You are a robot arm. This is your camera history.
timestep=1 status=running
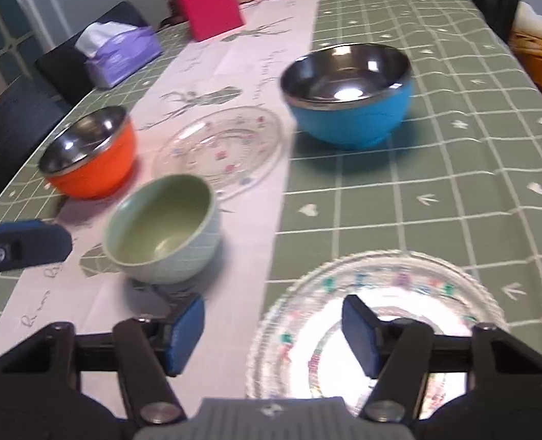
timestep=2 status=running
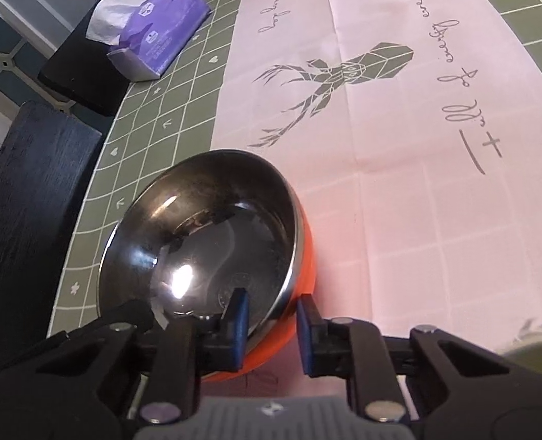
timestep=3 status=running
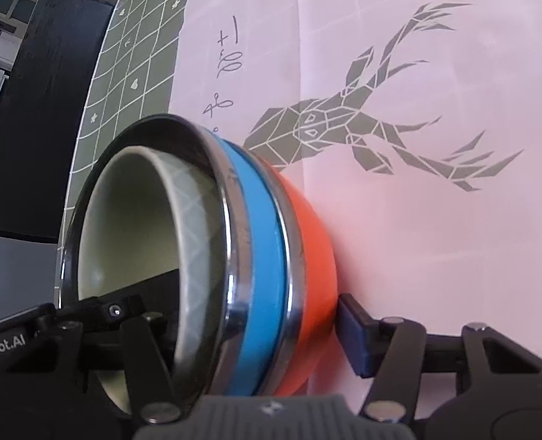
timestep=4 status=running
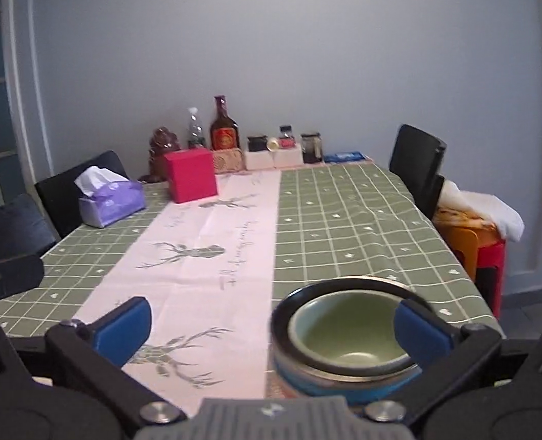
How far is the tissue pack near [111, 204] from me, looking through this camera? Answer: 898mm
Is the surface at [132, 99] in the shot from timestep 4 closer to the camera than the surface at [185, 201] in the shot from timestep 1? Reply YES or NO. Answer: NO
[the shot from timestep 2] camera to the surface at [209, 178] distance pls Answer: 213mm
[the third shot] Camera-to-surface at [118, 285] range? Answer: 159mm
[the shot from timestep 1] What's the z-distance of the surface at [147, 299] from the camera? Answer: 303mm
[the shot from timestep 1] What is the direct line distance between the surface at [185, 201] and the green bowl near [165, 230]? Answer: 34mm
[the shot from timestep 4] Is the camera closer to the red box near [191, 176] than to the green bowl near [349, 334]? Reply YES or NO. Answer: NO
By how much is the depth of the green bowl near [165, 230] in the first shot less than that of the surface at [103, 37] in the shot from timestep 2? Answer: 175mm
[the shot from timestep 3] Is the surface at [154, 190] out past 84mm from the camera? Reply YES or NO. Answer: YES
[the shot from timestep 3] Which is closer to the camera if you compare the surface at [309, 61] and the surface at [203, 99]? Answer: the surface at [309, 61]
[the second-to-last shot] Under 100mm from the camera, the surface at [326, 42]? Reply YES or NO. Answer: NO
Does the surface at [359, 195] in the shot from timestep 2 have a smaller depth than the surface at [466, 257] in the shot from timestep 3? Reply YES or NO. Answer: NO
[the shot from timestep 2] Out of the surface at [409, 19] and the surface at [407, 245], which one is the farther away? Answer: the surface at [409, 19]
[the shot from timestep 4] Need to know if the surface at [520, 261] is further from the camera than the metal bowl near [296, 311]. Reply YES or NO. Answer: YES
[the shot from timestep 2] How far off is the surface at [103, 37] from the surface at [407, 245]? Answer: 534mm
